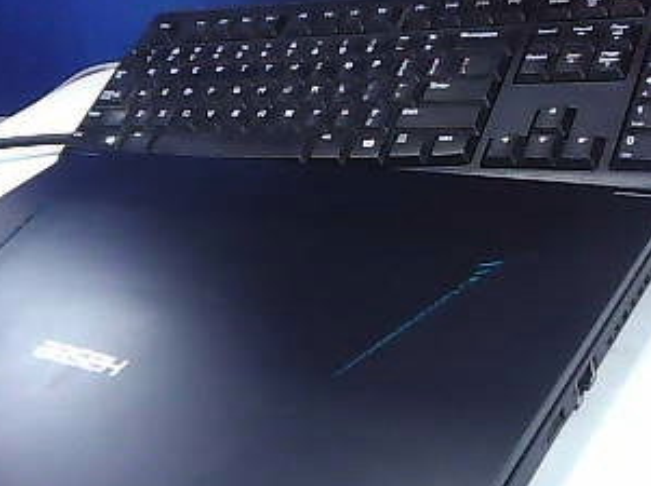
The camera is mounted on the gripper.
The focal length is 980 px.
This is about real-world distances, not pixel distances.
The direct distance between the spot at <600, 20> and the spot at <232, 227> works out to 22.2 cm.
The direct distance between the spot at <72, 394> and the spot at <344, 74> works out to 27.5 cm.
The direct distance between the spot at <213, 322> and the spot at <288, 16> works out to 30.2 cm.
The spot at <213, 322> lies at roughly 38.3 cm from the camera.
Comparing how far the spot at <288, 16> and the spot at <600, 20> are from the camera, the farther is the spot at <288, 16>.
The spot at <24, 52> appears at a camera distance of 93.8 cm.
